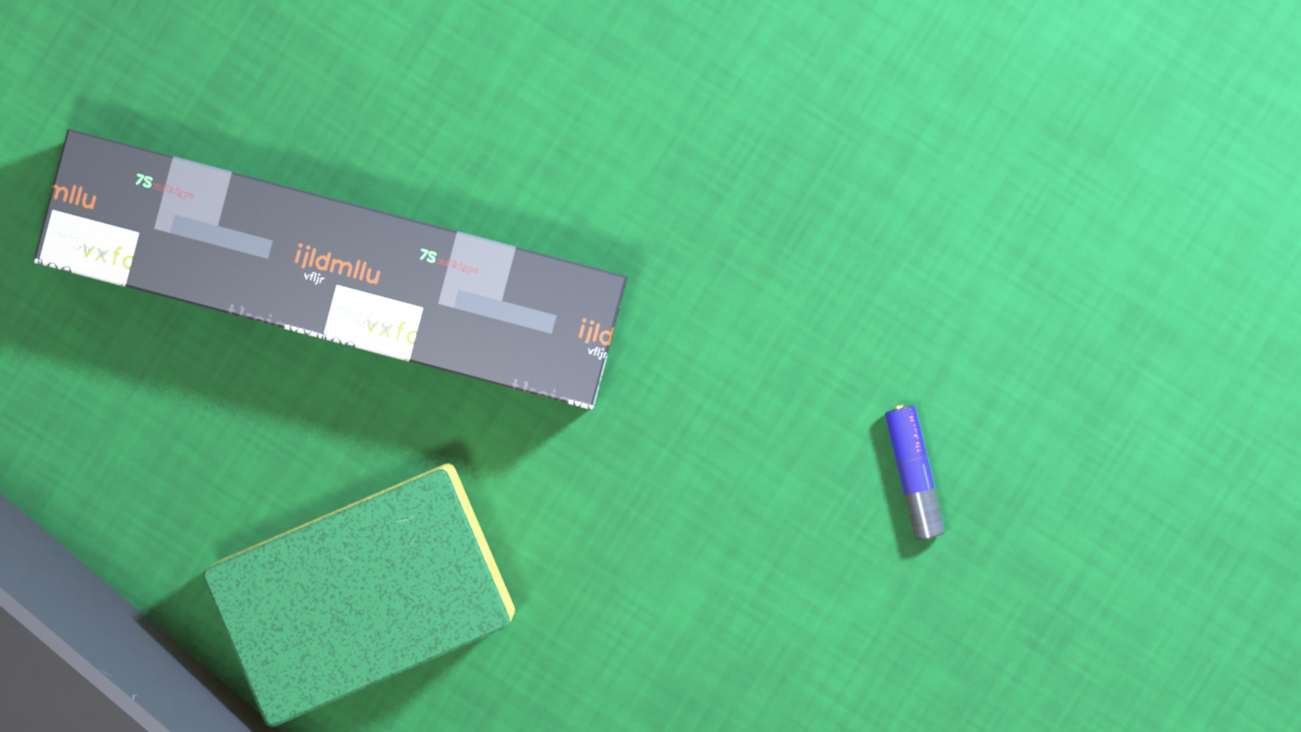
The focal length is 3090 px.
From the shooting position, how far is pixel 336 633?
999mm

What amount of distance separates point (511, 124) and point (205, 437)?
0.147 meters

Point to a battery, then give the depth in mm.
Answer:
[914, 472], 1028 mm

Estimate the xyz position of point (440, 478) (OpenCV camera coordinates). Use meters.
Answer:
(-0.068, 0.037, 0.999)

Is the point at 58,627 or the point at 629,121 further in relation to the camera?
the point at 629,121

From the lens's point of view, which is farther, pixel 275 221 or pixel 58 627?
pixel 275 221

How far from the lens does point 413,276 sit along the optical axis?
1003mm

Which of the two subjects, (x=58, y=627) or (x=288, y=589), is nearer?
(x=58, y=627)

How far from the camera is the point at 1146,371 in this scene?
1038 mm

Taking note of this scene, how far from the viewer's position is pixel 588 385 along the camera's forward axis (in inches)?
39.50

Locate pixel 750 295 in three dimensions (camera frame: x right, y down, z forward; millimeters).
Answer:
(34, -24, 1037)

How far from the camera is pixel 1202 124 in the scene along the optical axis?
1037 millimetres

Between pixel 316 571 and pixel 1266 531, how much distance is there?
1.043 feet

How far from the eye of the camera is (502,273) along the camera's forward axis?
1003 mm

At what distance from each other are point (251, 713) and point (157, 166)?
185mm

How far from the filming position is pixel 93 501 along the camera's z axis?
103.8 cm

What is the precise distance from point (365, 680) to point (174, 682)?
6.2cm

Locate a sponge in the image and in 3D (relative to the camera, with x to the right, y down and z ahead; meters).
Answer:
(359, 594), at (-0.094, 0.074, 0.999)

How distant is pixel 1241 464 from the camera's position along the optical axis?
40.88 inches
